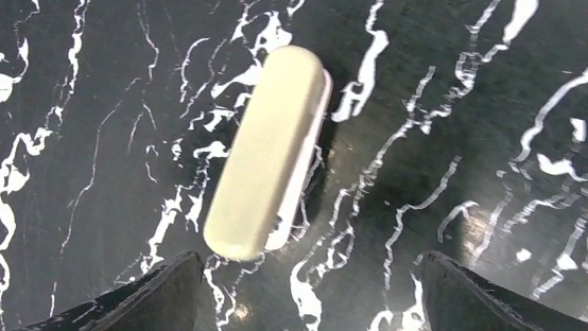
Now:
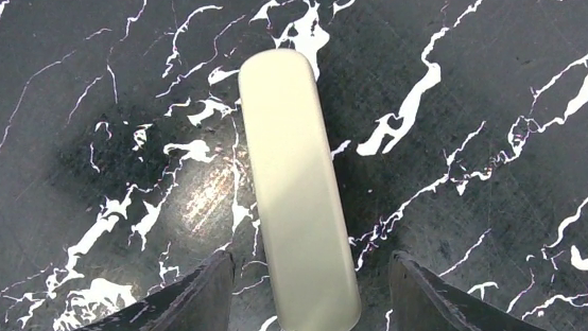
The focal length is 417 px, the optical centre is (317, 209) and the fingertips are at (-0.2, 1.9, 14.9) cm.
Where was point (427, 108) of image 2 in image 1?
[382, 70]
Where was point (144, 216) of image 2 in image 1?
[192, 207]
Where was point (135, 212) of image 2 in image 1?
[185, 205]
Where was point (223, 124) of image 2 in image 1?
[230, 125]
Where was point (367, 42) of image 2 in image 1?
[321, 31]
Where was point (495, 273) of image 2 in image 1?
[473, 193]
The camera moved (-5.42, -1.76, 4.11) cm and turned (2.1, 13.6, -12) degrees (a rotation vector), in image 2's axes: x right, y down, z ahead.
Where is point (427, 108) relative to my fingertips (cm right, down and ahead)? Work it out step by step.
Same point in image 1: (382, 70)
Lens distortion: small
Without the rotation = (382, 70) rotated by (-2.1, -13.6, 12) degrees = (308, 95)
Disparity in x = 308 − 427 = -119 px
Pixels from centre = 308 − 317 = -9 px
Depth = (focal length × move right − pixels from centre × move ahead) / disparity = (417 × (-5.42) − (-9) × 4.11) / (-119) = (-2260.14 − (-36.99)) / (-119) = -2223.15 / (-119) = 18.7 cm
Right of the camera = (x − centre x) × depth / focal length = (427 − 317) × 18.7 / 417 = 4.9 cm
Down from the camera = (y − centre y) × depth / focal length = (108 − 209) × 18.7 / 417 = -4.5 cm
From the fingertips = (right, down, depth) − fingertips = (4.9, -4.5, 18.7) − (-0.2, 1.9, 14.9) = (5.1, -6.4, 3.8) cm
Between the fingers? no
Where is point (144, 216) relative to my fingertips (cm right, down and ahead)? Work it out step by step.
Same point in image 1: (192, 207)
Lens distortion: small
Without the rotation = (192, 207) rotated by (-2.1, -13.6, 12) degrees = (76, 183)
Disparity in x = 76 − 144 = -68 px
Pixels from centre = 76 − 317 = -241 px
Depth = (focal length × move right − pixels from centre × move ahead) / disparity = (417 × (-5.42) − (-241) × 4.11) / (-68) = (-2260.14 − (-990.51)) / (-68) = -1269.63 / (-68) = 18.7 cm
Right of the camera = (x − centre x) × depth / focal length = (144 − 317) × 18.7 / 417 = -7.8 cm
Down from the camera = (y − centre y) × depth / focal length = (216 − 209) × 18.7 / 417 = 0.3 cm
From the fingertips = (right, down, depth) − fingertips = (-7.8, 0.3, 18.7) − (-0.2, 1.9, 14.9) = (-7.6, -1.6, 3.8) cm
Between the fingers? no
